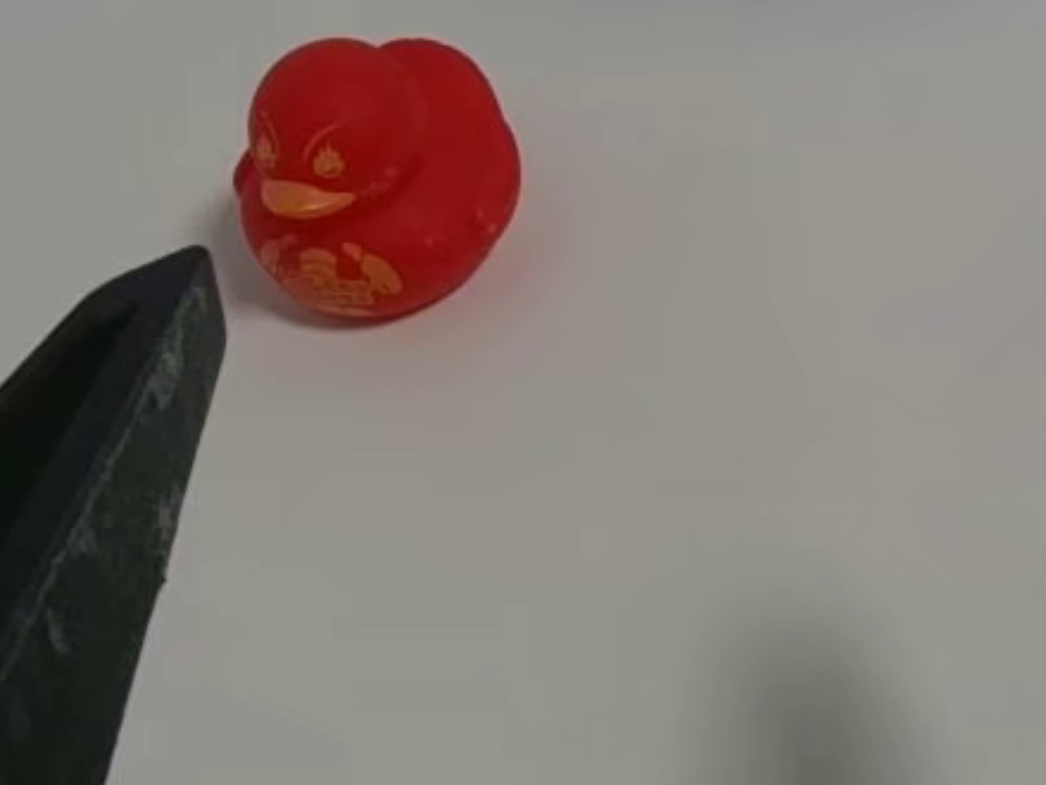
- What's the minimum gripper opening that fits around the red toy duck? Round it.
- Roughly 4 cm.
- How far away from the viewer does the red toy duck sit? Round it.
- Roughly 23 cm.
